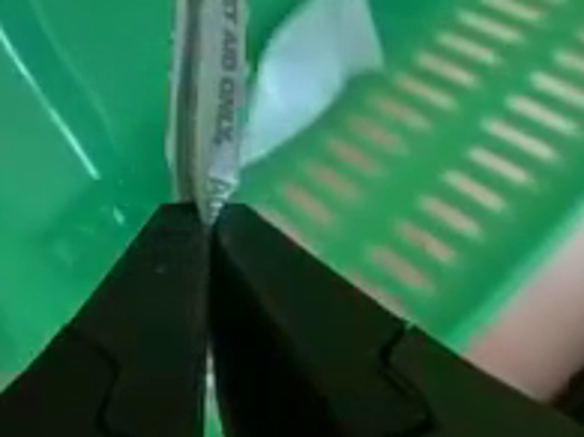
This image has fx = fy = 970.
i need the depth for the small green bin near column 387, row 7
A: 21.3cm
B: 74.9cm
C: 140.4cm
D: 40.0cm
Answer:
A
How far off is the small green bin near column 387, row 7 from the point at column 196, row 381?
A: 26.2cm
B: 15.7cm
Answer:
B
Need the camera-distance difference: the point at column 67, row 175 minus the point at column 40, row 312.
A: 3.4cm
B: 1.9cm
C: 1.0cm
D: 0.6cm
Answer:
A
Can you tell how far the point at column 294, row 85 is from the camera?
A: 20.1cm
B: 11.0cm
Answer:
A
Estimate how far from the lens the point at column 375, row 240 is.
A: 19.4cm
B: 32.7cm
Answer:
A
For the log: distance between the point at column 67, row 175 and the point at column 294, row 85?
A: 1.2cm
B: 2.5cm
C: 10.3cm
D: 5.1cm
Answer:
D
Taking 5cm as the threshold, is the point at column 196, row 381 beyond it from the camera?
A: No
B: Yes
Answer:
B
